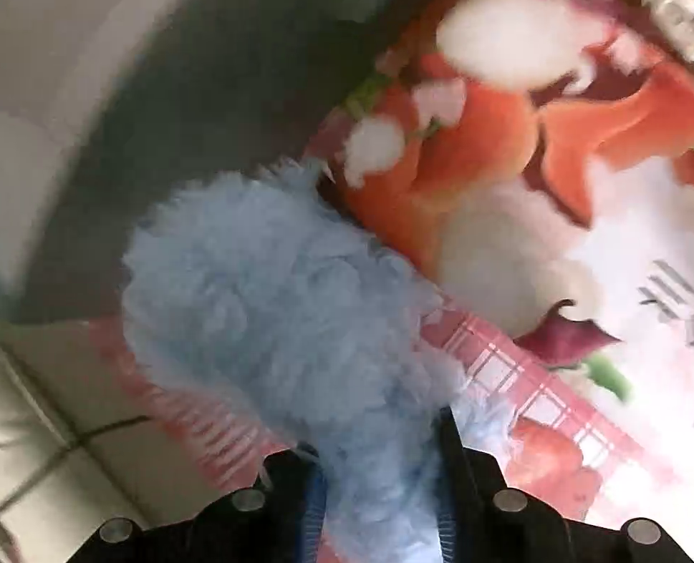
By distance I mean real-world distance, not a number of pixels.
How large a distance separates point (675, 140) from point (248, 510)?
11.7 centimetres

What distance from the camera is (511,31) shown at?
0.291ft

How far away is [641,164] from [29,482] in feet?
2.13

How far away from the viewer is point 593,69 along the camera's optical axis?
0.08 metres

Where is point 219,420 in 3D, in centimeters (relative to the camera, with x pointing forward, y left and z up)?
(17.6, 5.4, -5.8)

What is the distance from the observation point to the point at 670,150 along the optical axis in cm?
7.8

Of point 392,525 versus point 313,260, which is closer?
point 392,525

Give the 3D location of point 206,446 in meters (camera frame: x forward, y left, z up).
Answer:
(0.174, 0.061, -0.069)

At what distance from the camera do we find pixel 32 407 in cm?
52.8

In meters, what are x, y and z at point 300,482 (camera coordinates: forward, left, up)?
(0.078, 0.009, -0.038)

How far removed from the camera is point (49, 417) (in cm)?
53.3

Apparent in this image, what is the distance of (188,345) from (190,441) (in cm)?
8.7

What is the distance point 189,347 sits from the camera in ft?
0.36

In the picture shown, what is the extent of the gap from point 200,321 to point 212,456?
91 millimetres

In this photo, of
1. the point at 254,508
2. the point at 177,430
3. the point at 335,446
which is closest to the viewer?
the point at 254,508

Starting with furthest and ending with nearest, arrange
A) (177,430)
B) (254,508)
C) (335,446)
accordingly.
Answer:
1. (177,430)
2. (335,446)
3. (254,508)

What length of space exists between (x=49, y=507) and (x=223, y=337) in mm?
513

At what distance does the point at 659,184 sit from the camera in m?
0.08

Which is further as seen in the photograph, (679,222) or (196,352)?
(196,352)

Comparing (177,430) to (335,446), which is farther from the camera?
(177,430)

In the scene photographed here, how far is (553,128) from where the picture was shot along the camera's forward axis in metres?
0.09

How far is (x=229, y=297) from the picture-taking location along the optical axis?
112 millimetres
